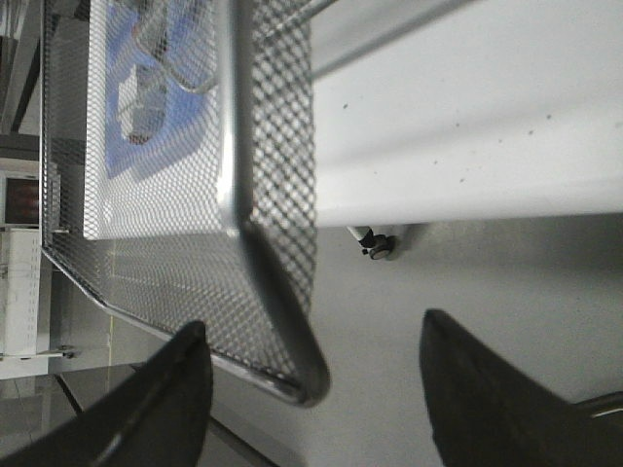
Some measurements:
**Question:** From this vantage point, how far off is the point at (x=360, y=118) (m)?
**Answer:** The camera is 0.241 metres from the point at (x=360, y=118).

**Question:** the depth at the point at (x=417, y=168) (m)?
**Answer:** Depth: 0.210 metres.

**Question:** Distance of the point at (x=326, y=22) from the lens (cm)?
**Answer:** Depth: 26.4 centimetres.

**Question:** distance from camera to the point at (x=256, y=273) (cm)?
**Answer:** I'd say 8.1 centimetres.

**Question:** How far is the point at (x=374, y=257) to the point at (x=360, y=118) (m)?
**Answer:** Close to 1.115 metres.

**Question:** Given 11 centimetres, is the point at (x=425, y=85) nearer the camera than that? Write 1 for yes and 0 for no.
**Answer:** 0

